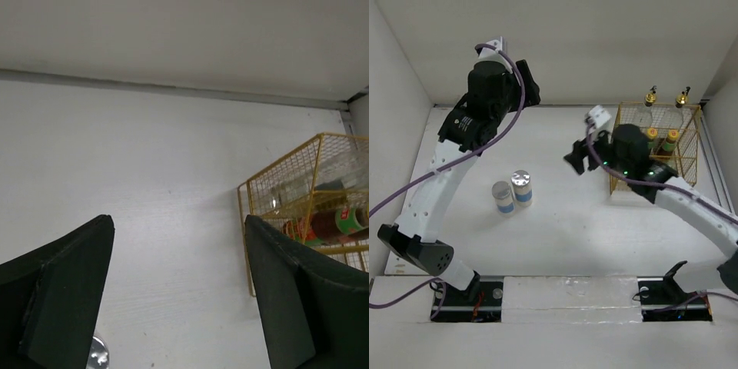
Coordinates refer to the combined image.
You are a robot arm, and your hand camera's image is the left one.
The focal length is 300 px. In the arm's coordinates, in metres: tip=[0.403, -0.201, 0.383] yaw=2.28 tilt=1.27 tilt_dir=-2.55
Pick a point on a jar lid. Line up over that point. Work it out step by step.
Jar lid: pixel (97, 356)
Where the gripper would land: (104, 276)
Offset right in the picture ~ -0.014 m
Offset up in the picture ~ -0.092 m
Picture right, in the arm's axes = (cos(yaw), sin(yaw)) = (cos(2.28), sin(2.28)) = (-0.651, 0.759)
Picture up, in the arm's axes = (-sin(yaw), cos(yaw)) = (-0.759, -0.651)
Move = offset right * picture right + offset up * picture up = -0.014 * (-0.651, 0.759) + (-0.092) * (-0.759, -0.651) = (0.079, 0.049) m
Goal = tip + move = (0.403, -0.201) + (0.079, 0.049) = (0.482, -0.152) m
Length of the move = sqrt(0.079**2 + 0.049**2) = 0.093 m
Lined up already (within 0.02 m)? 0.093 >= 0.02, so no
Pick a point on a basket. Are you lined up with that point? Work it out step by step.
Basket: pixel (280, 193)
Where the gripper would land: (104, 276)
Offset right in the picture ~ 0.296 m
Offset up in the picture ~ 0.149 m
Picture right, in the arm's axes = (cos(yaw), sin(yaw)) = (cos(2.28), sin(2.28)) = (-0.651, 0.759)
Picture up, in the arm's axes = (-sin(yaw), cos(yaw)) = (-0.759, -0.651)
Move = offset right * picture right + offset up * picture up = 0.296 * (-0.651, 0.759) + 0.149 * (-0.759, -0.651) = (-0.306, 0.128) m
Goal = tip + move = (0.403, -0.201) + (-0.306, 0.128) = (0.097, -0.073) m
Length of the move = sqrt((-0.306)**2 + 0.128**2) = 0.332 m
Lined up (within 0.02 m)? 0.332 >= 0.02, so no
